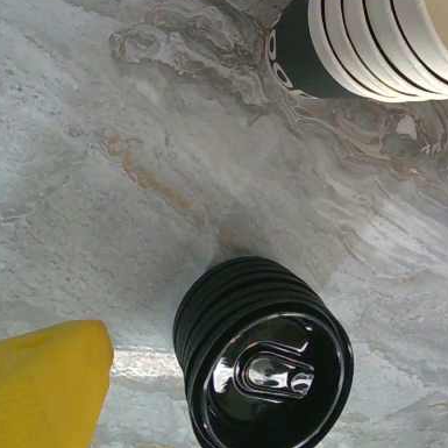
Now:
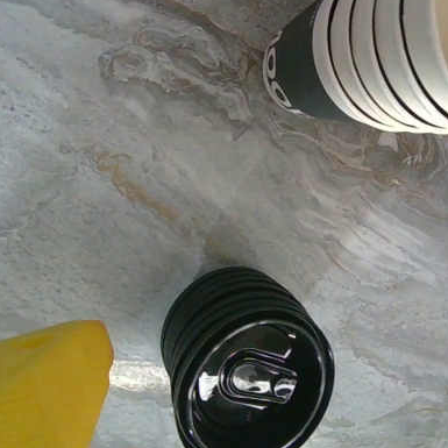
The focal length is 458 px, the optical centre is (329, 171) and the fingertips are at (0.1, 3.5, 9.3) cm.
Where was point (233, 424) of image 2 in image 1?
[248, 418]
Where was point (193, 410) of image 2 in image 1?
[208, 404]
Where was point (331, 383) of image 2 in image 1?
[349, 378]
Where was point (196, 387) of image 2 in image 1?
[210, 381]
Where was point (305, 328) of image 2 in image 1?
[323, 321]
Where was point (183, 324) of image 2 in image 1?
[196, 315]
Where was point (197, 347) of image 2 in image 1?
[211, 340]
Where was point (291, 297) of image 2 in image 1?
[308, 288]
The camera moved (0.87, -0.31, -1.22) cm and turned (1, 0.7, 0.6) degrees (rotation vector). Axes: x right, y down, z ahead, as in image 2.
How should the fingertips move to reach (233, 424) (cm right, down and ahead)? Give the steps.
Same point in image 1: (248, 418)
Lens distortion: small
Corrected for the turn = (248, 418) rotated by (-1, -0.7, -0.6) degrees = (244, 430)
Shift in x = 244 − 233 = 11 px
Pixels from centre = 244 − 329 = -85 px
Depth = (focal length × move right − pixels from centre × move ahead) ÷ shift = (458 × 0.87 − (-85) × (-1.22)) ÷ 11 = (398.46 − 103.7) ÷ 11 = 294.76 ÷ 11 = 26.8 cm
Right of the camera ≈ -5.7 cm
Down from the camera ≈ 15.0 cm
From the fingertips = (right, down, depth) − fingertips = (-5.7, 15.0, 26.8) − (0.1, 3.5, 9.3) = (-5.8, 11.5, 17.5) cm
Is that point where the fingertips would close? no
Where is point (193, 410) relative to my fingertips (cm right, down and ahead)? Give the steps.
Same point in image 1: (208, 404)
Lens distortion: small
Corrected for the turn = (208, 404) rotated by (-1, -0.7, -0.6) degrees = (203, 416)
Shift in x = 203 − 193 = 10 px
Pixels from centre = 203 − 329 = -126 px
Depth = (focal length × move right − pixels from centre × move ahead) ÷ shift = (458 × 0.87 − (-126) × (-1.22)) ÷ 10 = (398.46 − 153.72) ÷ 10 = 244.74 ÷ 10 = 24.5 cm
Right of the camera = (x − centre x) × depth ÷ focal length = (193 − 329) × 24.5 ÷ 458 = -7.3 cm
Down from the camera = (y − centre y) × depth ÷ focal length = (410 − 171) × 24.5 ÷ 458 = 12.8 cm
From the fingertips = (right, down, depth) − fingertips = (-7.3, 12.8, 24.5) − (0.1, 3.5, 9.3) = (-7.4, 9.3, 15.2) cm
Is that point where the fingertips would close? no
